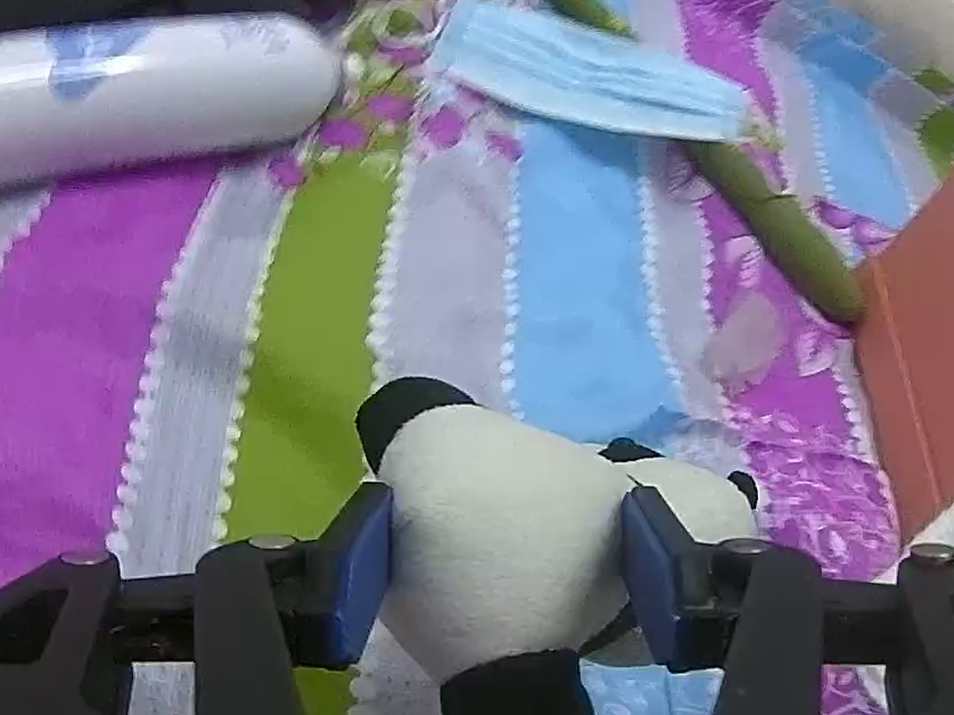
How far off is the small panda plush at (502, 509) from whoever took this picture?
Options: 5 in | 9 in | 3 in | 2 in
5 in
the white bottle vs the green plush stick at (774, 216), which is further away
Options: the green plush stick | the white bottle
the green plush stick
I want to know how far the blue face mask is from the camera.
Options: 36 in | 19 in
19 in
